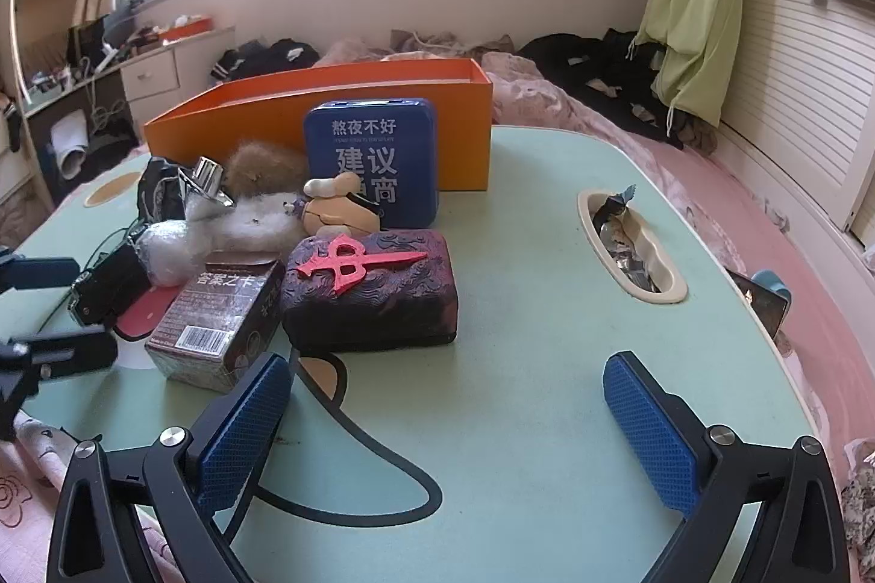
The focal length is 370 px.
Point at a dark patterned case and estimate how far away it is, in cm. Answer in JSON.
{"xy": [375, 293], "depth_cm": 11.7}
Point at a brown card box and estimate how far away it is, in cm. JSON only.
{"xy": [219, 317], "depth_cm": 10.7}
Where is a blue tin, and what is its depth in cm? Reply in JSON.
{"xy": [372, 166], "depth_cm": 17.5}
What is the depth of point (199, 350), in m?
0.094
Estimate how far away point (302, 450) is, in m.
0.093
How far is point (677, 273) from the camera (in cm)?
16.2
